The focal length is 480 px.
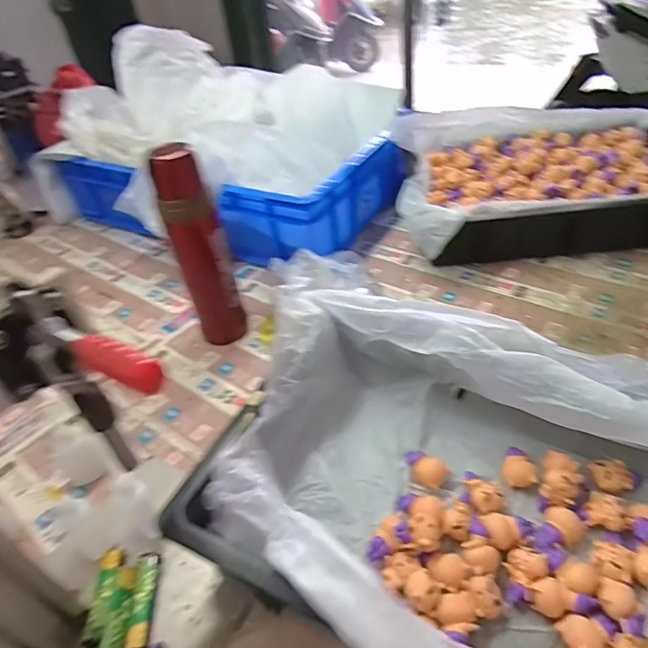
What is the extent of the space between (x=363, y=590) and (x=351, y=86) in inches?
33.88

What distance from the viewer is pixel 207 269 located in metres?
0.615

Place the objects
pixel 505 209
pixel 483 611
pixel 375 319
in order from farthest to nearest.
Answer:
1. pixel 505 209
2. pixel 375 319
3. pixel 483 611

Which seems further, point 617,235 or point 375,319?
point 617,235

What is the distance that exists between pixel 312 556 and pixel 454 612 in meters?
0.131

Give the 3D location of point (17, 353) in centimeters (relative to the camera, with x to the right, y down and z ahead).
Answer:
(-18.1, 1.7, 28.3)

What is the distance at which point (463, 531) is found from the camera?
422 mm

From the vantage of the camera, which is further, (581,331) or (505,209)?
(505,209)

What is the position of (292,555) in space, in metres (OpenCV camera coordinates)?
(-0.022, 0.165, 0.343)

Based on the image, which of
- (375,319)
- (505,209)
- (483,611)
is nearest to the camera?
(483,611)

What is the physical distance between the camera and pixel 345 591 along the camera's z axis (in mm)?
313

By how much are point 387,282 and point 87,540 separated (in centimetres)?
52.9

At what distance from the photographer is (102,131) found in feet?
2.976

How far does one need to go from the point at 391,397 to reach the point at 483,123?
2.060 ft

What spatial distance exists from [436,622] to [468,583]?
43mm

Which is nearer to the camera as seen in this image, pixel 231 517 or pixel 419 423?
pixel 231 517

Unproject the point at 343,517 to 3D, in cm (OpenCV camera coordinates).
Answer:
(1.9, 18.3, 45.3)

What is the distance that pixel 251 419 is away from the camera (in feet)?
1.483

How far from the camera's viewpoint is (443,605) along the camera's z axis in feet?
1.236

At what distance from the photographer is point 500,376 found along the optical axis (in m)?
0.456

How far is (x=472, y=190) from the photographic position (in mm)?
775

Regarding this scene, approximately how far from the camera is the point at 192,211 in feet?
1.849

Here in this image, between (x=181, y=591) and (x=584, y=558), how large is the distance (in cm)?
35.8
